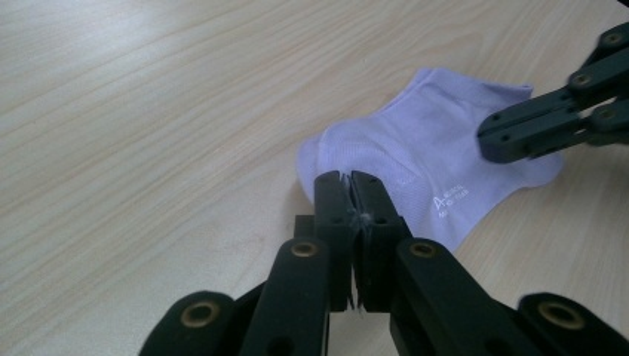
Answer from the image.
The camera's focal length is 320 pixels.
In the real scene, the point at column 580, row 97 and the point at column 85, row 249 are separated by twenty-three centimetres, point to point.
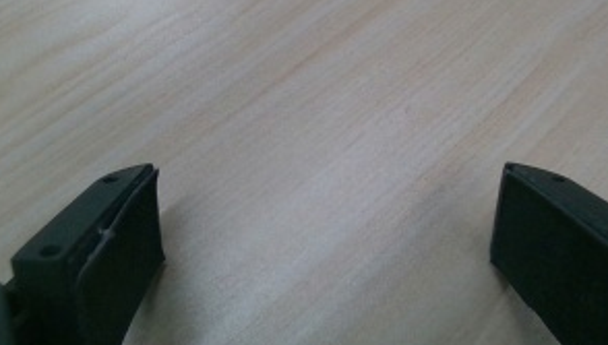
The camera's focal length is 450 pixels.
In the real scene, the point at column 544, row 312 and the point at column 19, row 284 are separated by nine centimetres, point to point.
